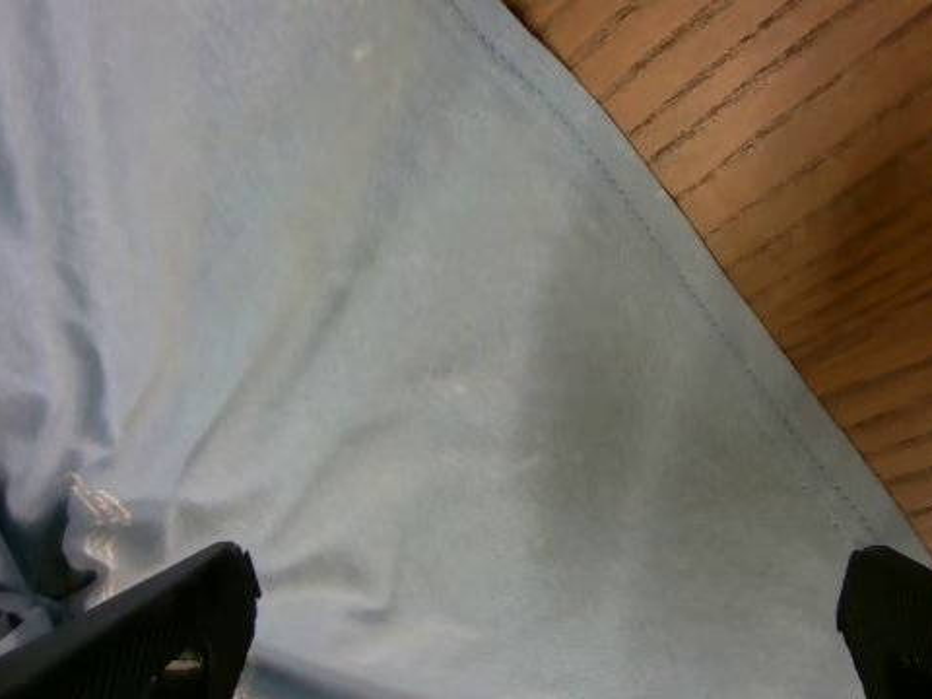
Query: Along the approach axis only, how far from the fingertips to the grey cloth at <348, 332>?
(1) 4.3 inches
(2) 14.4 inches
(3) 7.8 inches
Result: 1
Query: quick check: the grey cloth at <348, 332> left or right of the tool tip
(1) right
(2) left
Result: 2
